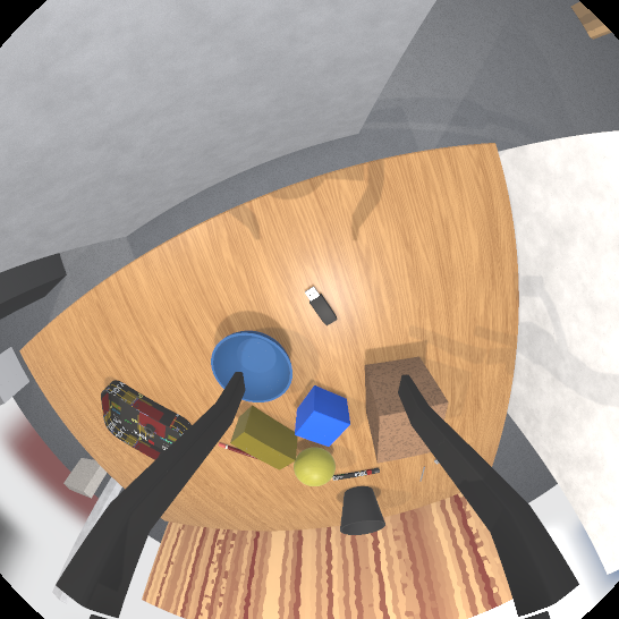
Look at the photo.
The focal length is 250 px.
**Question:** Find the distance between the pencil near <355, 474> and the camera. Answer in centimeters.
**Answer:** 39.8 centimeters

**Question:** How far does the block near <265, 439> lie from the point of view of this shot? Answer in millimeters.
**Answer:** 312 millimeters

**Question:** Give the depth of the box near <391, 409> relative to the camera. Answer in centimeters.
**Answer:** 23.3 centimeters

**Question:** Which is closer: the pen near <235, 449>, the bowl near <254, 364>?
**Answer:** the bowl

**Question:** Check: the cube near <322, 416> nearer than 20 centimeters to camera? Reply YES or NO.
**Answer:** NO

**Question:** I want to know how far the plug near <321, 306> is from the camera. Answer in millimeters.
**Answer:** 284 millimeters

